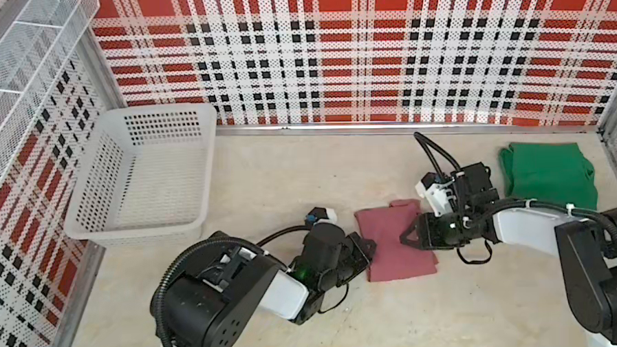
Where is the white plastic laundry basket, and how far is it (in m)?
(144, 174), 1.150 m
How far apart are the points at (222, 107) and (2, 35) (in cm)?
52.7
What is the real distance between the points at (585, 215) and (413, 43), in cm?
61.1
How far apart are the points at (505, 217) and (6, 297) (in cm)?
81.0
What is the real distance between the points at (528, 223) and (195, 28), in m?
0.78
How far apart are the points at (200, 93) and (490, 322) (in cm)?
82.4
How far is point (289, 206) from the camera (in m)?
1.10
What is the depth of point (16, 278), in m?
0.86
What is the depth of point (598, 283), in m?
0.56
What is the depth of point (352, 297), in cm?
95.6
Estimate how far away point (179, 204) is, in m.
1.09
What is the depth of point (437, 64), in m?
1.16
